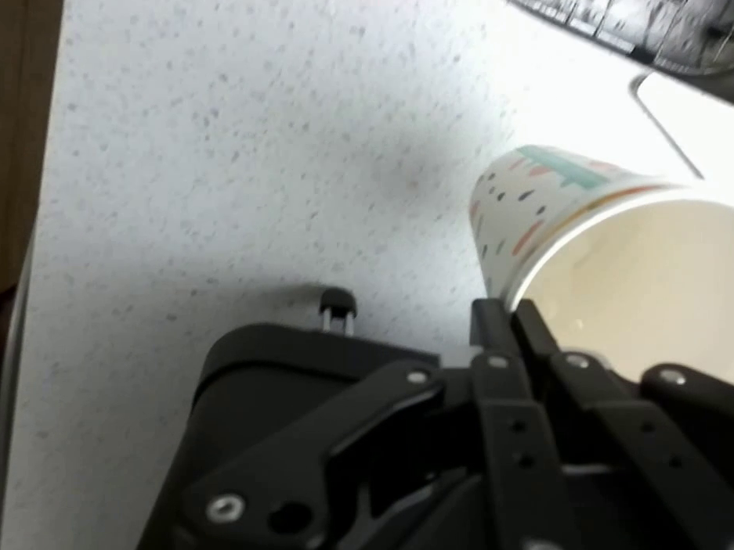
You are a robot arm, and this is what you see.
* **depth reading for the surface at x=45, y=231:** 29.9cm
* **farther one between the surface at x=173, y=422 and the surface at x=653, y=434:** The surface at x=173, y=422
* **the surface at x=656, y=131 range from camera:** 28.7cm
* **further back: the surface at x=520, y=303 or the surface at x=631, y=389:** The surface at x=520, y=303
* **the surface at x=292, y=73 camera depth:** 26.8cm
